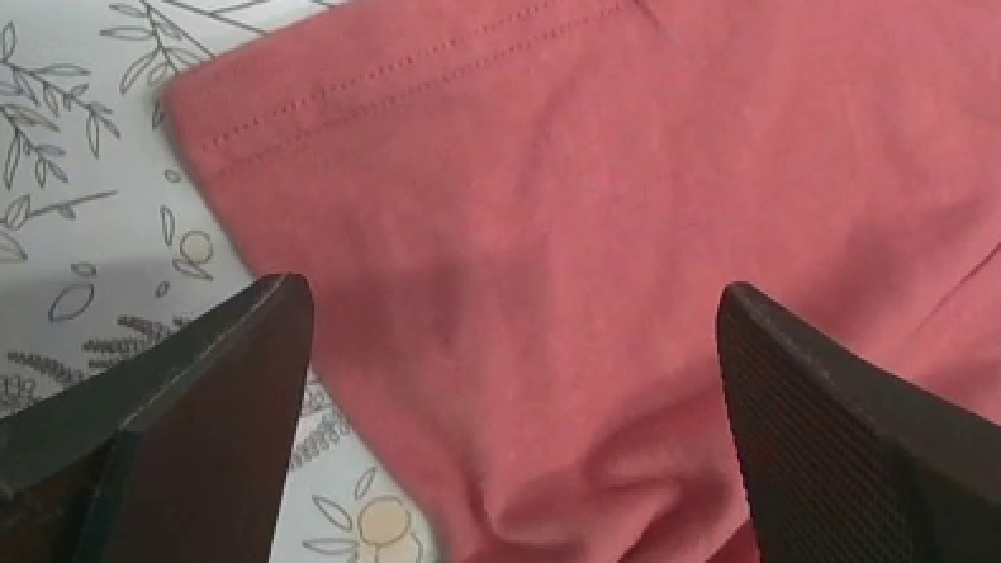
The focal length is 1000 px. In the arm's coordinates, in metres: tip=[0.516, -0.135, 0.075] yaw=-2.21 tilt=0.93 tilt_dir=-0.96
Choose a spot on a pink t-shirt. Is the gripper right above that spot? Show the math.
Pink t-shirt: pixel (764, 72)
Where the gripper would land: (404, 268)
Error right in the image ≈ 0.083 m
Error up in the image ≈ 0.042 m
Image right, in the arm's axes = (cos(yaw), sin(yaw)) = (cos(-2.21), sin(-2.21)) = (-0.597, -0.803)
Image up, in the arm's axes = (-sin(yaw), cos(yaw)) = (0.803, -0.597)
Move = error right * image right + error up * image up = 0.083 * (-0.597, -0.803) + 0.042 * (0.803, -0.597) = (-0.016, -0.092) m
New position = tip + move = (0.516, -0.135) + (-0.016, -0.092) = (0.500, -0.227) m
Distance to move = sqrt((-0.016)^2 + (-0.092)^2) = 0.093 m
Lined up (within 0.02 m)? 0.093 >= 0.02, so no
